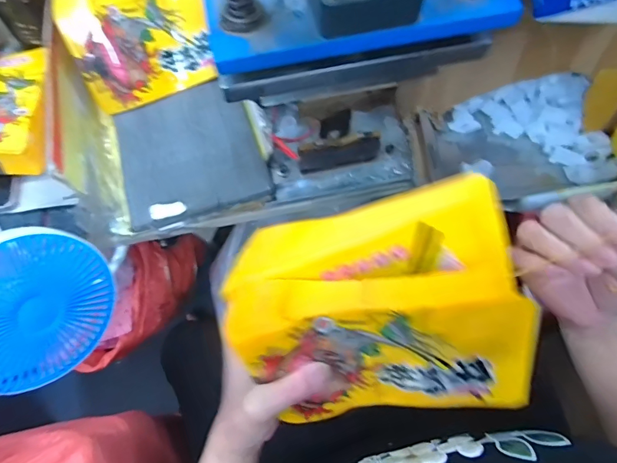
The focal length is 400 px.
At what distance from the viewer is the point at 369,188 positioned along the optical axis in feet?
1.741

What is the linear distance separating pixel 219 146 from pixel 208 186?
0.194 ft

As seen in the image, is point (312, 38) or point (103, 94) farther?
point (103, 94)

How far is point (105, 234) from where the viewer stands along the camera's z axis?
468mm

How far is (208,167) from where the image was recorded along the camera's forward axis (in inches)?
19.16

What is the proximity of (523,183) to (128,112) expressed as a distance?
0.525 meters

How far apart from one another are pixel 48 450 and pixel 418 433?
1.462 feet

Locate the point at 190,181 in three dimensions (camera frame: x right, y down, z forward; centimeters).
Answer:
(-14.4, -6.1, 47.8)

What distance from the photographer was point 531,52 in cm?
43.7

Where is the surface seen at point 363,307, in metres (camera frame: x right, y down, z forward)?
(0.034, 0.047, 0.251)

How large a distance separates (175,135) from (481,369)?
1.400 ft

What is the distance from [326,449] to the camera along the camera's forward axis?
55.9 centimetres

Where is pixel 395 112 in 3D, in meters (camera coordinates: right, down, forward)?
(0.118, -0.163, 0.550)

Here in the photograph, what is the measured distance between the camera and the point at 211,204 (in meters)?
0.465

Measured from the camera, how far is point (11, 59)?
0.535m

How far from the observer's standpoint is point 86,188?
448mm

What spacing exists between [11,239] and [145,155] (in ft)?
0.580

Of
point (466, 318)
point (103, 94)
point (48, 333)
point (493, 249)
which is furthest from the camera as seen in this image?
point (103, 94)

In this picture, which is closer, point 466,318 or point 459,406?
point 466,318

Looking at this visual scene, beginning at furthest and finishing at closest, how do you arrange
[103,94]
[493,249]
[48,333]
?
1. [103,94]
2. [48,333]
3. [493,249]

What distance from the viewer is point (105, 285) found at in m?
0.452

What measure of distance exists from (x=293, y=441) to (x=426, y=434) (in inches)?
7.25

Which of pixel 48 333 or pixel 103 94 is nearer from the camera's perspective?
pixel 48 333
